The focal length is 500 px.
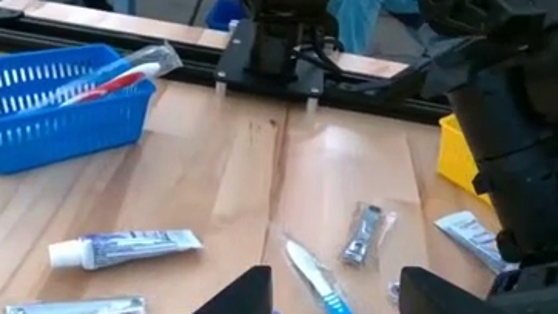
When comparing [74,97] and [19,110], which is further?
[19,110]

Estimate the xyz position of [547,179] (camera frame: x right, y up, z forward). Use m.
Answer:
(0.146, -0.012, 0.266)

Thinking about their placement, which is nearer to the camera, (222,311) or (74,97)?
(222,311)

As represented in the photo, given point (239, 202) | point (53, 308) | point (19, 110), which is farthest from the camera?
point (19, 110)

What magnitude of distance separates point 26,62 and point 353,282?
1.188 feet

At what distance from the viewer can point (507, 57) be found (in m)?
0.27

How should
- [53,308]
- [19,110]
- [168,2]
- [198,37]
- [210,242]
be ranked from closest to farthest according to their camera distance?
[53,308]
[210,242]
[19,110]
[198,37]
[168,2]

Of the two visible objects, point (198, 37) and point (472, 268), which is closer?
point (472, 268)

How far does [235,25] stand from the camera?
2.412ft

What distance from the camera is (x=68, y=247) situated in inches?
13.19

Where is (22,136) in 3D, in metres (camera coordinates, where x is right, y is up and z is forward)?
(-0.203, 0.016, 0.402)

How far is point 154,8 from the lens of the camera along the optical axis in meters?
2.78

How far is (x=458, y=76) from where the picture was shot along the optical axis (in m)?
0.29

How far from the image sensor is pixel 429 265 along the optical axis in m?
0.39

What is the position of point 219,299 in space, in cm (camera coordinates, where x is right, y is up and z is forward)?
(-1.0, -2.5, 8.6)

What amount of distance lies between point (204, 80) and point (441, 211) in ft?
1.02

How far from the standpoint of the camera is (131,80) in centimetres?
45.5

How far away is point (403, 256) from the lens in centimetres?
39.7

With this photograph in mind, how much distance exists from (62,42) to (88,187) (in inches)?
10.48

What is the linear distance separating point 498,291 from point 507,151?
78 millimetres

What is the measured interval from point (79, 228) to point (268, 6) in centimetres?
30.6

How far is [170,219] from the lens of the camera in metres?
0.40

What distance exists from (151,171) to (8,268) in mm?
147
